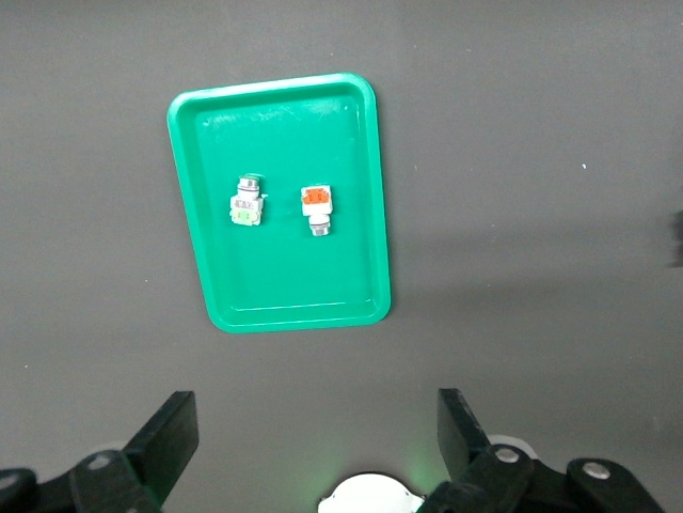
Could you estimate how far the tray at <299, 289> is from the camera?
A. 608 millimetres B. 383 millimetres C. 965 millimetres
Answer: A
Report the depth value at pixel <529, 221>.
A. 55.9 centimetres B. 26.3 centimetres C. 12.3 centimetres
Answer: A
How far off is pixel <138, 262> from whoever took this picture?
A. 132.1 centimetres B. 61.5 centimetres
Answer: B
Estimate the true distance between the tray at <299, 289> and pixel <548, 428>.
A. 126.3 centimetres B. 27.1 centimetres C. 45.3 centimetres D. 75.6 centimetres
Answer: C
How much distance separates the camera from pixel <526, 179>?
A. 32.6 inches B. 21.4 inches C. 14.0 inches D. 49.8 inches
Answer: B
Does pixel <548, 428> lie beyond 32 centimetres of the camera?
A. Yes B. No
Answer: A
